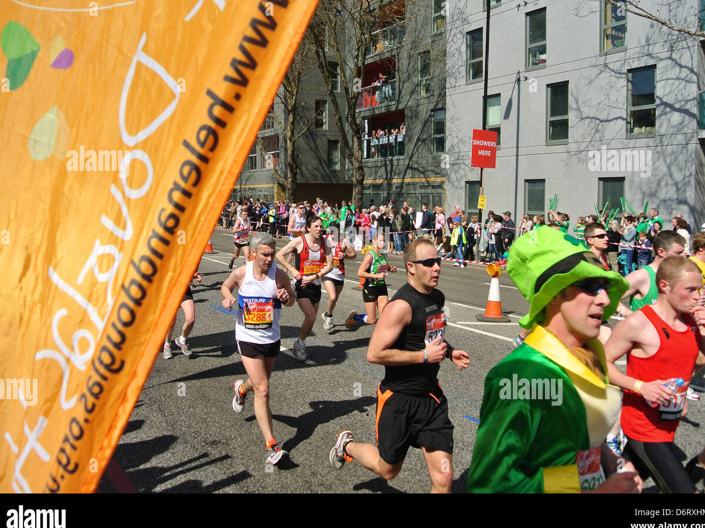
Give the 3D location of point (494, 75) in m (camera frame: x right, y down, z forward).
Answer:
(6.83, -9.07, 27.39)

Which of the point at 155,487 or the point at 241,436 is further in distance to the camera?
the point at 241,436

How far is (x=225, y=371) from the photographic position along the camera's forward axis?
7.96 m

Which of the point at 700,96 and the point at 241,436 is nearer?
the point at 241,436

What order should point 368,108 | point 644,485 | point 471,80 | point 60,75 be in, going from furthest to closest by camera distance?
point 368,108
point 471,80
point 644,485
point 60,75

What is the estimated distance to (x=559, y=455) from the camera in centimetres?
212

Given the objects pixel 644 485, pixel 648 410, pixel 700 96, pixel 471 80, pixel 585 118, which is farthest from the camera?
pixel 471 80

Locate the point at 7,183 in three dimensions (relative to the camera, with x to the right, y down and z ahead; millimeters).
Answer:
(-919, -215, 1529)

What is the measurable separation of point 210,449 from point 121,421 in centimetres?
433

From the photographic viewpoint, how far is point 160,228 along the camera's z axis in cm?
130

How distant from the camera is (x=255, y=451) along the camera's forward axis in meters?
5.36

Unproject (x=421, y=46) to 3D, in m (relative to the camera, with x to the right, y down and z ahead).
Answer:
(3.94, -12.49, 32.68)

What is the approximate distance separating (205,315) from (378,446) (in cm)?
823

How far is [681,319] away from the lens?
3748 mm

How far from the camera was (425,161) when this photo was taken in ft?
109

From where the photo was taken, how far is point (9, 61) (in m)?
1.52

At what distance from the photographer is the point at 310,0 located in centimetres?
115

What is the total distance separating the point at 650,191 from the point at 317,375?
59.5ft

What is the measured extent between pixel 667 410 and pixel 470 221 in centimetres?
2550

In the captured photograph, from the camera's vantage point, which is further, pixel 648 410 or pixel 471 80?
pixel 471 80

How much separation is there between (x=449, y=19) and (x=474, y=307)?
73.8 feet

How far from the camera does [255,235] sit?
6.04 m

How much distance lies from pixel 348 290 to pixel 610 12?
16402 millimetres
